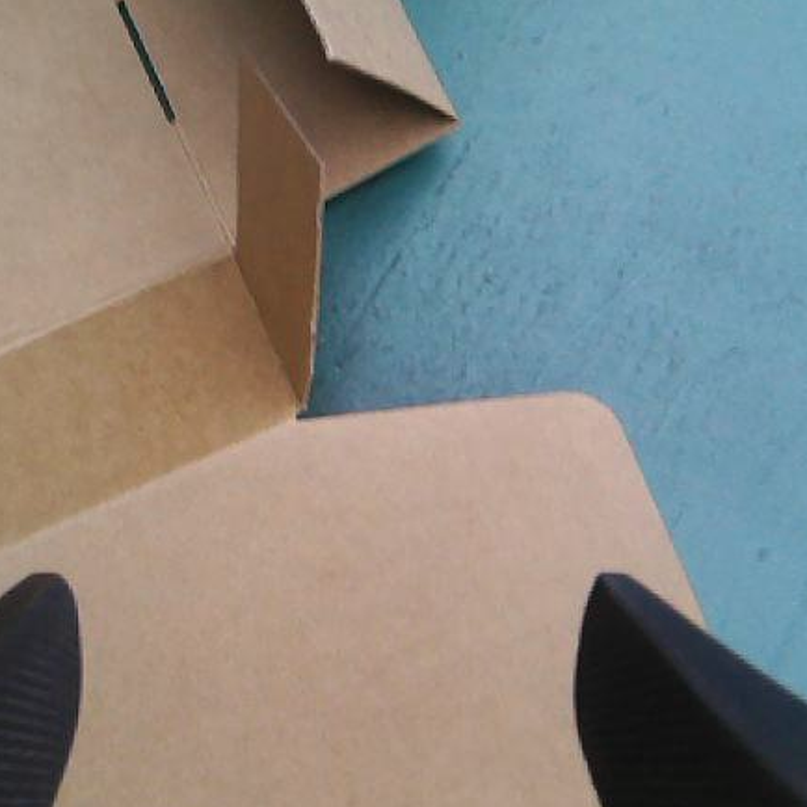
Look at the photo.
how far do the fingers have to go forward to get to the lid at (335, 553)

The lid at (335, 553) is 0.205 m ahead.

Could you tell me how far to the left or right the lid at (335, 553) is from the fingers?

About 0.006 m to the right.

